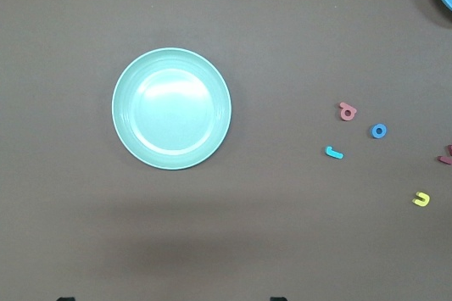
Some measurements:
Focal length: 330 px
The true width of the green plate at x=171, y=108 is 7.8 inches.
